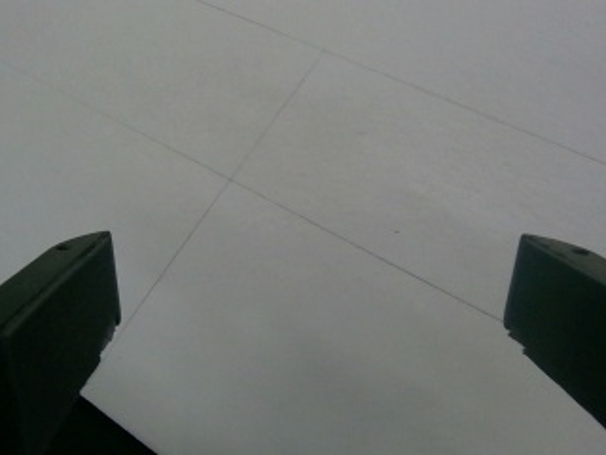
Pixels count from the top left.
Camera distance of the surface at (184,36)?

22.8 cm from the camera.

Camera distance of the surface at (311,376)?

16.1 cm from the camera.

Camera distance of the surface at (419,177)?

19.7 cm from the camera.

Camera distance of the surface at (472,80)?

22.0 cm from the camera.

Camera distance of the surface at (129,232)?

18.2 cm from the camera.

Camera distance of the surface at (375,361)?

16.4 cm from the camera.

